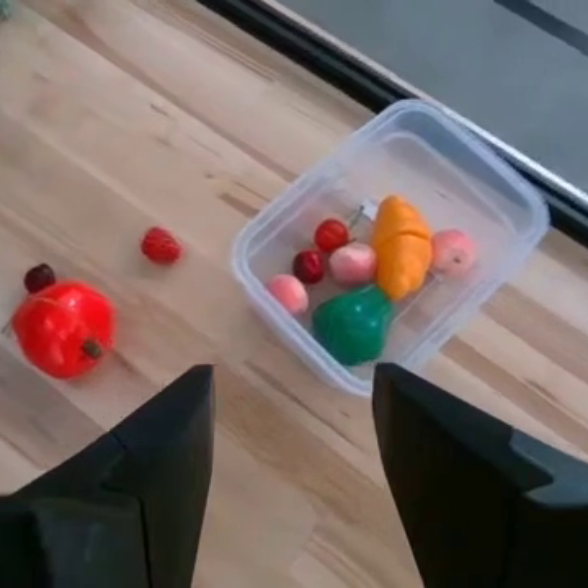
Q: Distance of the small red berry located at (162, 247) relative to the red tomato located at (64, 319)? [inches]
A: 3.4 in
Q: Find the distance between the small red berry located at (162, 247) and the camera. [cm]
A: 36.5 cm
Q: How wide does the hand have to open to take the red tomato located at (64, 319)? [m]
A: 0.058 m
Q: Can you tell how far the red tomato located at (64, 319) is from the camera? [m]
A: 0.311 m
